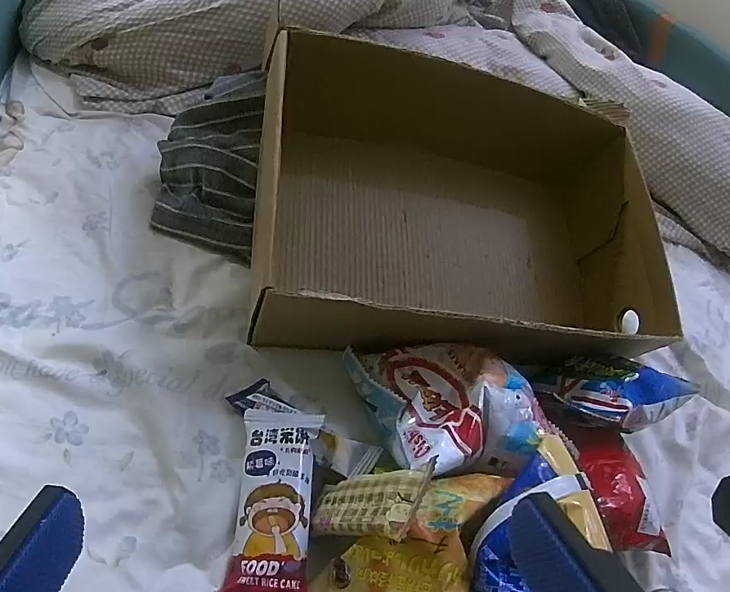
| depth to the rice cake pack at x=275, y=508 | 21.8 cm |
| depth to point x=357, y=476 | 22.4 cm |
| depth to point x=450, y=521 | 19.4 cm |
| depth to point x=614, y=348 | 30.1 cm |
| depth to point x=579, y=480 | 21.0 cm |
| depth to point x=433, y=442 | 22.4 cm |
